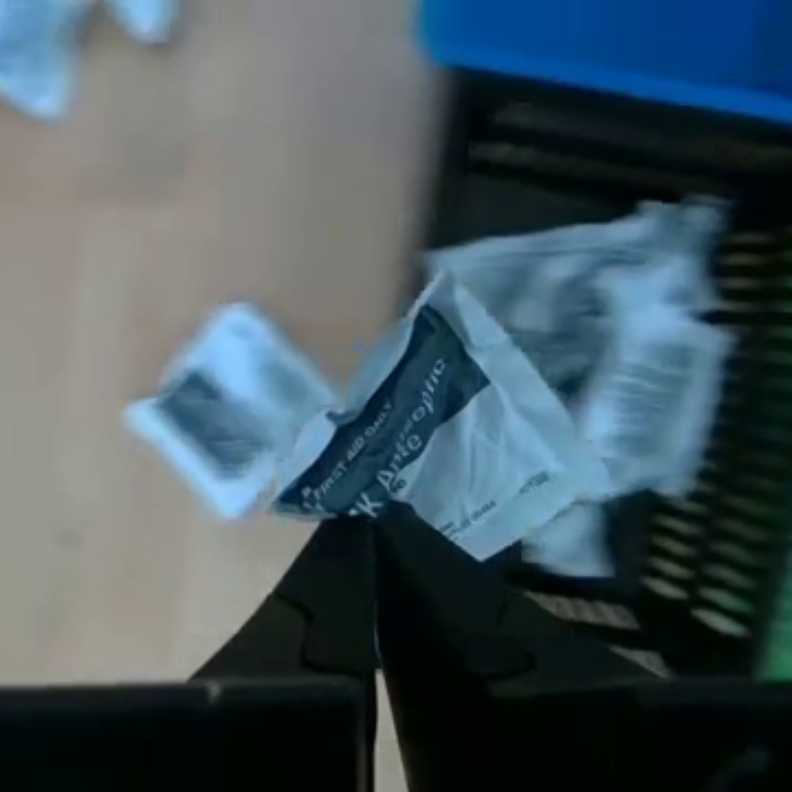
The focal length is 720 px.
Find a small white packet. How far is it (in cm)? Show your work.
Location: (245, 388)
Edges: (179, 470), (294, 346)
Apparent size = √((294 − 179)² + (470 − 346)²) = 169 px
Actual size ≈ 5.5 cm
Depth = focal length × actual size ÷ apparent size = 720 × 5.5 ÷ 169 = 23.4 cm
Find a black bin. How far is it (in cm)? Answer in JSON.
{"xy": [559, 155], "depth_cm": 19.5}
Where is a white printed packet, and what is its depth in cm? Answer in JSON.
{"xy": [452, 441], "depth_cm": 11.8}
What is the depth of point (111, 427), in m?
0.234
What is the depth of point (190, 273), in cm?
22.8
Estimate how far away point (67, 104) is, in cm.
22.0
